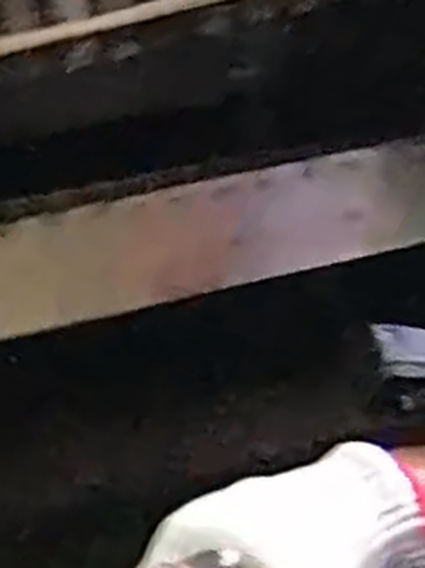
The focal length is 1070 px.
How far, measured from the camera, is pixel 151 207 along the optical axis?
0.686m

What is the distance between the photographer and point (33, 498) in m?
0.728

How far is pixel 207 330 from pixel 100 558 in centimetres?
17.6

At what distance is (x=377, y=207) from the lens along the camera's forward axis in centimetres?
70.3

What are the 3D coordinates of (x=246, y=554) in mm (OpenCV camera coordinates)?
(12, 97, 398)

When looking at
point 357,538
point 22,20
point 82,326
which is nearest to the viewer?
point 357,538

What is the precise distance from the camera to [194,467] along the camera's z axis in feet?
2.471

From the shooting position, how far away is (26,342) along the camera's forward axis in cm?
68.5

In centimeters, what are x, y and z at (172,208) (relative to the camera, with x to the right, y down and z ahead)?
(-2.6, -4.8, 68.8)

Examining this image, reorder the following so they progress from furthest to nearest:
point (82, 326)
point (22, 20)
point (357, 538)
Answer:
point (82, 326), point (22, 20), point (357, 538)

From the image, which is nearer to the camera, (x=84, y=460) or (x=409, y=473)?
(x=409, y=473)

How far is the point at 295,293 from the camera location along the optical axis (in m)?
0.720

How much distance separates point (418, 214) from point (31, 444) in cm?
29.6

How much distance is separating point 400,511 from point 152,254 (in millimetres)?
322

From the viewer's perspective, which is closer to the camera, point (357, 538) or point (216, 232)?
point (357, 538)

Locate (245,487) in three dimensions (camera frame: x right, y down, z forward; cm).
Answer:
(1.2, 8.0, 43.2)

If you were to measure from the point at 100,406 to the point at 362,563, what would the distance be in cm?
34.5

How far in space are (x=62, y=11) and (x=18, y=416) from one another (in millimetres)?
267

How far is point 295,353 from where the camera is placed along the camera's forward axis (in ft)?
2.430

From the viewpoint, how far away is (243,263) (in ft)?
2.310

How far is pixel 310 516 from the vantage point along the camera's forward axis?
16.33 inches

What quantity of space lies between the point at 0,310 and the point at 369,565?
0.344 m
